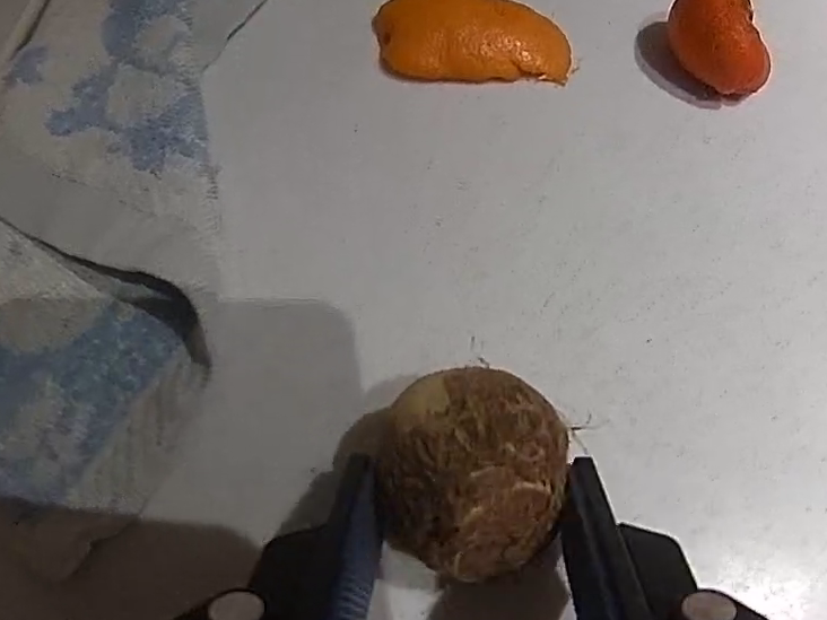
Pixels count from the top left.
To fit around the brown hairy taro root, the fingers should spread 3.0 cm.
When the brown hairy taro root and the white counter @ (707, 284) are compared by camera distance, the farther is the white counter.
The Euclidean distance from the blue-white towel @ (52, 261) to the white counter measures 15.9 cm.
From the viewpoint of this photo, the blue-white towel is 15.0 cm away.
